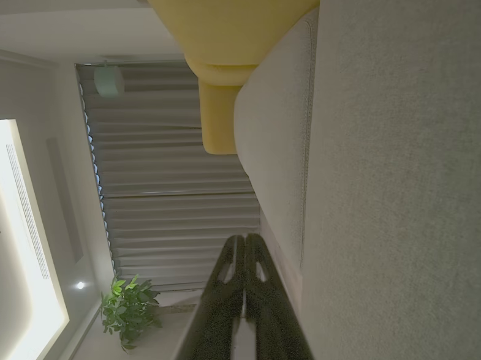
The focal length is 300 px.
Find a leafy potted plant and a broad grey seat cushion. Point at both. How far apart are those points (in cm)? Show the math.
Leafy potted plant: pixel (128, 308), depth ≈ 334.3 cm
Broad grey seat cushion: pixel (461, 219), depth ≈ 14.3 cm
Difference in the image plane ≈ 168.9 cm
Depth difference = 334.3 − 14.3 = 320.0 cm
Total distance = √(difference in the image plane² + depth difference²) = √(168.9² + 320.0²) = 361.8 cm
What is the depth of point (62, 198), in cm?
349.4
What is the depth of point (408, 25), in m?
0.175
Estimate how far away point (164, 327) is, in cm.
364.0
